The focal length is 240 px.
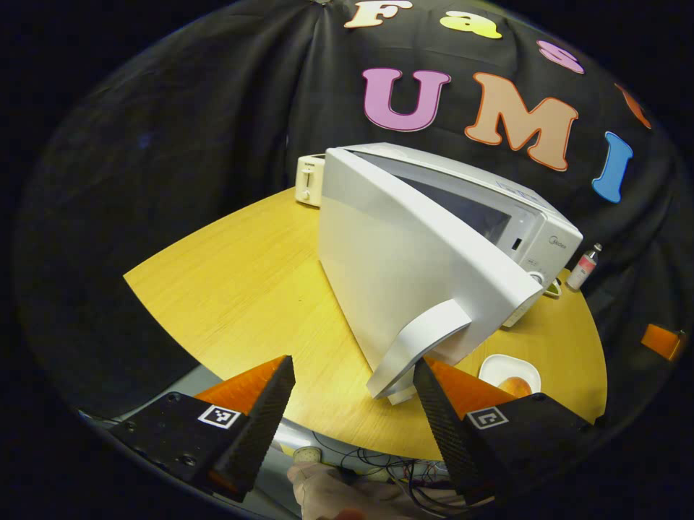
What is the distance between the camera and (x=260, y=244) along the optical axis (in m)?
0.485

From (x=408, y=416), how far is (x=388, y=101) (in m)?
0.924

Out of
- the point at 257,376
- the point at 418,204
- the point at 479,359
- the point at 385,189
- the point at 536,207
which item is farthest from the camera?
the point at 479,359

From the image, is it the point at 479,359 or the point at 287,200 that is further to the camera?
the point at 287,200

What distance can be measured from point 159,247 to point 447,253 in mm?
735

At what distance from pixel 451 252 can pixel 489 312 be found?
0.144 ft

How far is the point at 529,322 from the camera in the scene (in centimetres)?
35.4

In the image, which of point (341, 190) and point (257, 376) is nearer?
point (257, 376)

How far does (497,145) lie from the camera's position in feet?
1.639

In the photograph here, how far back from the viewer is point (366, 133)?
2.372ft

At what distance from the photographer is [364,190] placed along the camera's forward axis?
0.215 m

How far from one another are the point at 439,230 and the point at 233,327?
1.023ft

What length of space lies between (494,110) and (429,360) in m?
0.756

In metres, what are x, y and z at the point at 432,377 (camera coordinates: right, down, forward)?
(0.047, 0.073, 0.106)

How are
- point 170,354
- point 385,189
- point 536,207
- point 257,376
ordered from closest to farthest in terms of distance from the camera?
point 257,376 → point 385,189 → point 536,207 → point 170,354

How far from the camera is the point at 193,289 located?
343mm

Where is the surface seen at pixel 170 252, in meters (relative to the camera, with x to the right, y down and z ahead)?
(-0.402, -0.022, 0.412)

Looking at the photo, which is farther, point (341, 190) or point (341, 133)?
point (341, 133)

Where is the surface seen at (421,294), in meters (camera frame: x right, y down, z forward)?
(0.052, 0.027, 0.154)

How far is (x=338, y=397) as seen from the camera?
0.770 ft

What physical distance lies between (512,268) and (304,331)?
0.287 meters

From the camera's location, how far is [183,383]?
2.275ft

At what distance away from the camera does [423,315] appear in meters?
0.124
